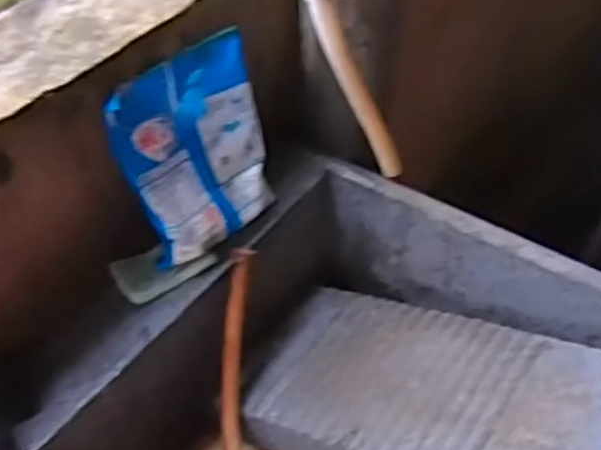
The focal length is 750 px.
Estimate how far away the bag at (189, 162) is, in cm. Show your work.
Opposite edges: (162, 62), (237, 231)
Physical size ≈ 19.4 cm
Size in pixels = √((237 − 162)² + (231 − 62)²) = 185 px
Distance = focal length × physical size / size in pixels = 750 × 19.4 / 185 = 78.6 cm
